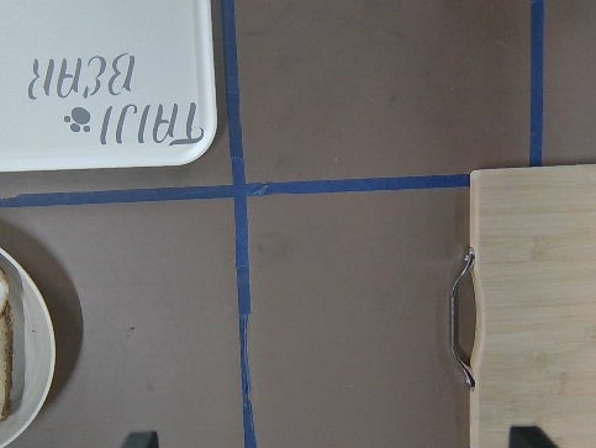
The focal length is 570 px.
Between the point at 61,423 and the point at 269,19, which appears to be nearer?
the point at 269,19

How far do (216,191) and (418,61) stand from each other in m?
0.189

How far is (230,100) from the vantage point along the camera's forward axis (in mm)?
447

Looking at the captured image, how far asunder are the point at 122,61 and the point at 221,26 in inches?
3.17

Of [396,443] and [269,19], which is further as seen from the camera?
[396,443]

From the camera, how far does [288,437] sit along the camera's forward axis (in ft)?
1.591

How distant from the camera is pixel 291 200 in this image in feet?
1.505

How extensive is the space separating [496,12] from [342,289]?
0.813 ft

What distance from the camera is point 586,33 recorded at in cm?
44.7

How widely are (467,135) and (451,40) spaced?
7.4 cm

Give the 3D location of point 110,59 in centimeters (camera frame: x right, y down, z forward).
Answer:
(-14.4, -12.6, 43.9)

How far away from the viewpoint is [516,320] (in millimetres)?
461

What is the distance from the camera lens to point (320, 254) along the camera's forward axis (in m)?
0.465

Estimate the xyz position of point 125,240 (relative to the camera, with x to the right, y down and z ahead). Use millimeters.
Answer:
(-140, 13, 459)

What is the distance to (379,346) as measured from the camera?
47.6 centimetres

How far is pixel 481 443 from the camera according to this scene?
0.473 m

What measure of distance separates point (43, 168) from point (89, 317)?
12.6 cm

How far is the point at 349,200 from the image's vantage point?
460 millimetres

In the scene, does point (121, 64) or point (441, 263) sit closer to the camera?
point (121, 64)

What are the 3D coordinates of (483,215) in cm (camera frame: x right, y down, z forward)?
(14.5, -0.7, 44.8)

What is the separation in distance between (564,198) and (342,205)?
0.570ft
